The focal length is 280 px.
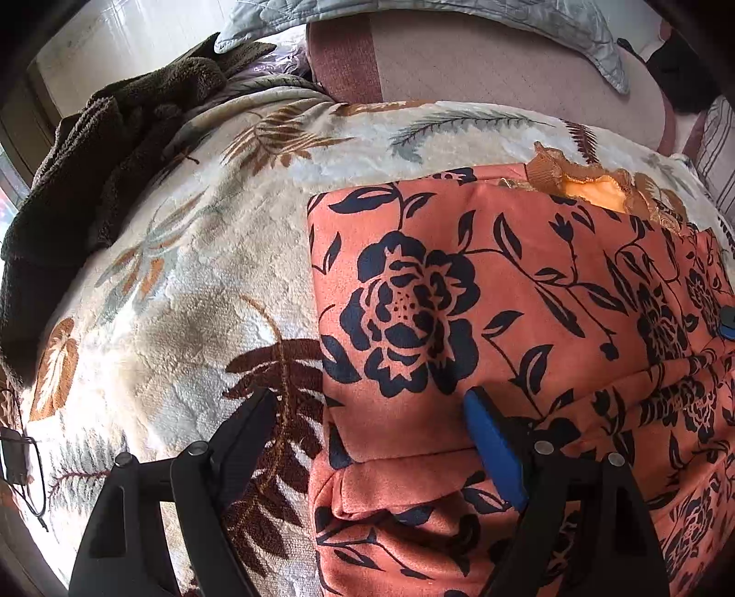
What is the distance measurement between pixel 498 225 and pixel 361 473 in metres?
0.144

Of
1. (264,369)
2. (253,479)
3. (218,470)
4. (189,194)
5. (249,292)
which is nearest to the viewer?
(218,470)

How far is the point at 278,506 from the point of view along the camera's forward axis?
0.352ft

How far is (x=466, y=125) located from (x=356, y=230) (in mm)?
225

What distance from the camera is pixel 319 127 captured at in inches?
10.32

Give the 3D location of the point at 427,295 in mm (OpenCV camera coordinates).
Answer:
(27, -9, 124)

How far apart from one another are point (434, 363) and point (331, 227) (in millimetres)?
94

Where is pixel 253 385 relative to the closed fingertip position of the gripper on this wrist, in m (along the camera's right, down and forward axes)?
(-0.058, 0.001, 0.004)

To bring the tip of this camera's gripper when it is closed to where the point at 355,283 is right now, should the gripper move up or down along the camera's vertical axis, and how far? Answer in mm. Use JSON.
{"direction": "up", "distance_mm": 50}

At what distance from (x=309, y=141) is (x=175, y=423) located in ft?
0.895

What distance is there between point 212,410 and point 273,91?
0.410 meters

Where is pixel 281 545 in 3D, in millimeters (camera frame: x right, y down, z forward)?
(-40, 109, 96)

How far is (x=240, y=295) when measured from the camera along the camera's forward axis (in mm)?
162

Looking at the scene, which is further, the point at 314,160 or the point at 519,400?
the point at 314,160

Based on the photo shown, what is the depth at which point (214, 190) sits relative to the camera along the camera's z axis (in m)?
0.207

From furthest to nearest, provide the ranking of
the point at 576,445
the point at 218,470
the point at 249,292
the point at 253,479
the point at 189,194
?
the point at 189,194, the point at 249,292, the point at 253,479, the point at 576,445, the point at 218,470

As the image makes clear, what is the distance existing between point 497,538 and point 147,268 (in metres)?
0.297

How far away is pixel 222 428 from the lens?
79mm

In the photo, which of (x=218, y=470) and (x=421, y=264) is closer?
(x=218, y=470)

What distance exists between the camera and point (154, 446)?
0.360 feet

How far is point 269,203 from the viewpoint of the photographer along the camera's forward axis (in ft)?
0.666

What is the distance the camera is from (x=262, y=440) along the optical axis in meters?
0.093

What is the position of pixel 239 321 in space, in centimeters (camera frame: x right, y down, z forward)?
(-7.4, 0.3, 15.3)

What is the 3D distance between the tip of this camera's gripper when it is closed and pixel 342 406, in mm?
20

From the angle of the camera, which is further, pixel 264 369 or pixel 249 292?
pixel 249 292

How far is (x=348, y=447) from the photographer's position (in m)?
0.103

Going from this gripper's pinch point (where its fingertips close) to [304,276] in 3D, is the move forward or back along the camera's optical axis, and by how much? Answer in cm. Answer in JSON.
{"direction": "forward", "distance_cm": 3.7}
